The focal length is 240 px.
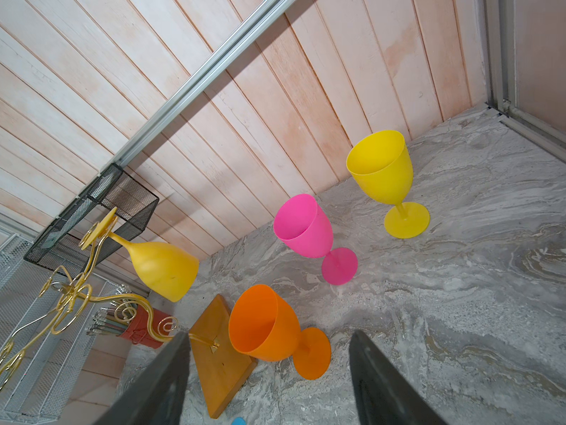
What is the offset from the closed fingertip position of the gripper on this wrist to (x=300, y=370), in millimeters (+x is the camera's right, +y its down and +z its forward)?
(35, 202, 313)

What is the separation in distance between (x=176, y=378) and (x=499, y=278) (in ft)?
1.351

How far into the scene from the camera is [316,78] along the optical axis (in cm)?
48.5

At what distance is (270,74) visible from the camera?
0.475m

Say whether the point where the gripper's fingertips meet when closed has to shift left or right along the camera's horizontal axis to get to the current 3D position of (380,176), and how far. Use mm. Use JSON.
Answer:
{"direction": "right", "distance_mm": 139}

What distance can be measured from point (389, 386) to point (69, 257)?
0.870 m

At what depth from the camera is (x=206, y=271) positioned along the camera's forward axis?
0.742 metres

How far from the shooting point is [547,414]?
0.836ft

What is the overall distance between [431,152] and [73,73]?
2.456 ft

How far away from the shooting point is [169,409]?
0.060 meters

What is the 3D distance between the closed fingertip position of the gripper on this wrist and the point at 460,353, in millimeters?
335

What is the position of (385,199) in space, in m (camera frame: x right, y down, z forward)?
(0.156, -0.019, 0.375)

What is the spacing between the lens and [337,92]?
0.504m

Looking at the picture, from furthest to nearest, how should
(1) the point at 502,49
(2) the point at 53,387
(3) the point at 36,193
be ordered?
(3) the point at 36,193
(2) the point at 53,387
(1) the point at 502,49

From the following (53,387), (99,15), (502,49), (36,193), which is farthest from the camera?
(36,193)

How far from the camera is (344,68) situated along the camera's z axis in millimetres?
475

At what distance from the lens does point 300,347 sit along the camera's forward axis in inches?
16.88

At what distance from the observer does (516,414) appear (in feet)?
0.867

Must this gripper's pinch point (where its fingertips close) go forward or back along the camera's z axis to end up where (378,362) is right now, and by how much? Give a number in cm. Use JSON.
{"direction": "back", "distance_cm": 1.8}

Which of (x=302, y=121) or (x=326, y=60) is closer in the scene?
(x=326, y=60)

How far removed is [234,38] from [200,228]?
50.6 centimetres

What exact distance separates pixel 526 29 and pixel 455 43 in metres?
0.091

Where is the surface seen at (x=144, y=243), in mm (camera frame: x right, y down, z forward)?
(-234, 49, 385)

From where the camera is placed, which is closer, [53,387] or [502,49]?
[502,49]

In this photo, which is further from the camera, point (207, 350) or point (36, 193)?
point (36, 193)

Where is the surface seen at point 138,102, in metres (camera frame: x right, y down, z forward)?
(-0.317, -0.226, 0.495)

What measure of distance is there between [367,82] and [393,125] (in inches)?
4.60
